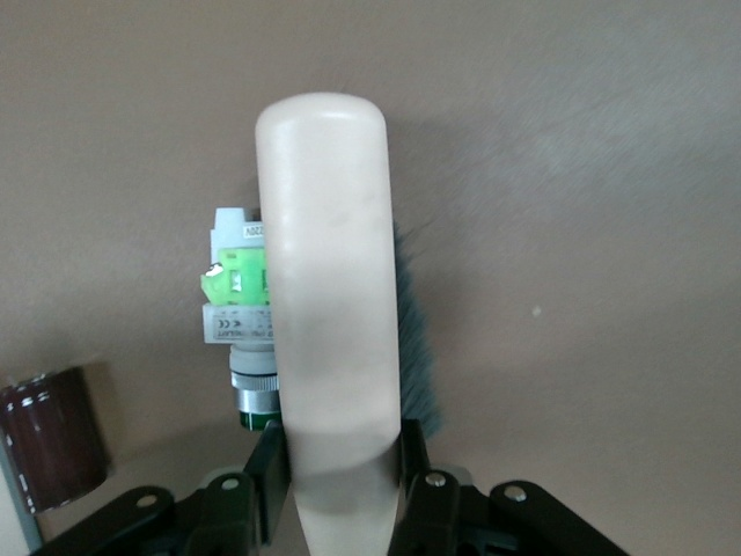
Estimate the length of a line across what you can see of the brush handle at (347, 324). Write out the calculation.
Real size ≈ 3.8 cm
Edges: (273, 329), (397, 321)
Size in pixels = sqrt((397 - 273)^2 + (329 - 321)^2) = 124 px
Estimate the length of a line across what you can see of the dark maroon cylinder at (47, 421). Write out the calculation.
Real size ≈ 5.4 cm
Edges: (34, 379), (71, 500)
Size in pixels = sqrt((71 - 34)^2 + (500 - 379)^2) = 127 px
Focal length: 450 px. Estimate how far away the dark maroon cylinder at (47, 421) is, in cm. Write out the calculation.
Distance = focal length * real size / size in pixels = 450 * 5.4 / 127 = 19.1 cm
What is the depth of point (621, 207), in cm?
16.8
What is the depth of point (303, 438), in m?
0.138
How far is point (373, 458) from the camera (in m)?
0.139
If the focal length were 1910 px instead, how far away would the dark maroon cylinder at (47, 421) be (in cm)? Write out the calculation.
Distance = focal length * real size / size in pixels = 1910 * 5.4 / 127 = 81.2 cm
